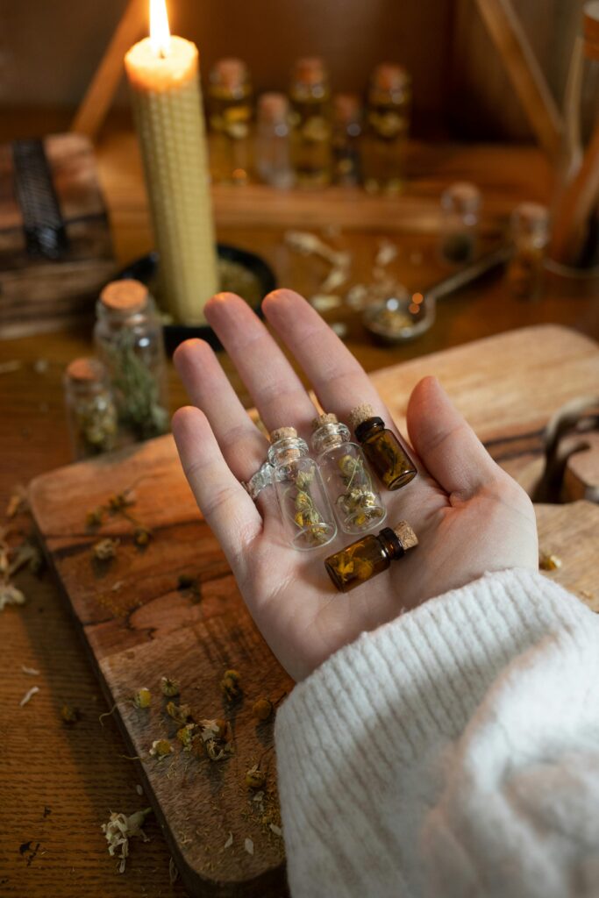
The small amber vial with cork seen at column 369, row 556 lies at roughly 52 cm from the camera.
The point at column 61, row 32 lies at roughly 82 cm from the camera.
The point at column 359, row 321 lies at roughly 73 cm from the camera.
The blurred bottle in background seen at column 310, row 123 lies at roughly 78 cm from the camera.
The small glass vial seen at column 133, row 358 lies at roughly 63 cm from the camera.
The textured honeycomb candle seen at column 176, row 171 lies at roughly 65 cm from the camera.
